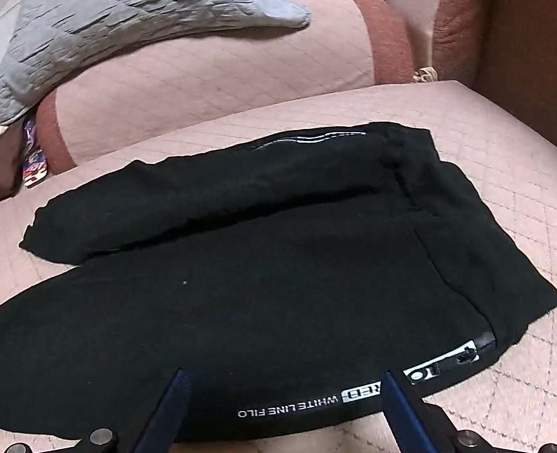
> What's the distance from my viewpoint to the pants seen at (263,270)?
Close to 0.226 metres.
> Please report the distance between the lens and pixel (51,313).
It's 0.234 metres away.
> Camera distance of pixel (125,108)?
Somewhere near 0.541 metres.
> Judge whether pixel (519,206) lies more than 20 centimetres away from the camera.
yes
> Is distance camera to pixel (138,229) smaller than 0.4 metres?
yes
